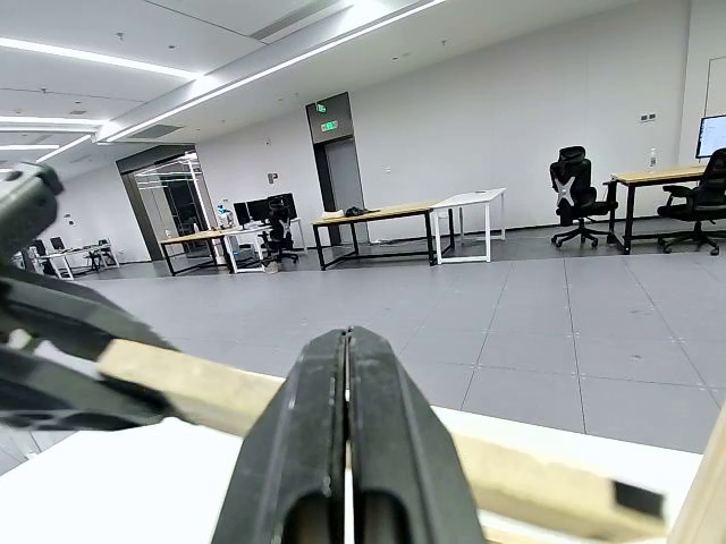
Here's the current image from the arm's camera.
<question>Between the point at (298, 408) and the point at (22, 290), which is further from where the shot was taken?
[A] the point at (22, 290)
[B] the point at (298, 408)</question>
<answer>A</answer>
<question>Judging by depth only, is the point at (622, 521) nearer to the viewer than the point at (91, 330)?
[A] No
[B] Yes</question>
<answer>B</answer>
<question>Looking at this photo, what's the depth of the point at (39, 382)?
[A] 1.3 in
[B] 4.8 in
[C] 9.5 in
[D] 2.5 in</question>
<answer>B</answer>
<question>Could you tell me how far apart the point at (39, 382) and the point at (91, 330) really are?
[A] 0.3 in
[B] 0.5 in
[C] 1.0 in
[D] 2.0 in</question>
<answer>C</answer>
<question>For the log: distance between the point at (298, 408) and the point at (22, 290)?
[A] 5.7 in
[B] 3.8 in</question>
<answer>A</answer>
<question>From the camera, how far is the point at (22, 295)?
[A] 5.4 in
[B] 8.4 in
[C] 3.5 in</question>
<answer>A</answer>
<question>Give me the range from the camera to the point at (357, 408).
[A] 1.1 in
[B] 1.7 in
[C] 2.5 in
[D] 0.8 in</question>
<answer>C</answer>
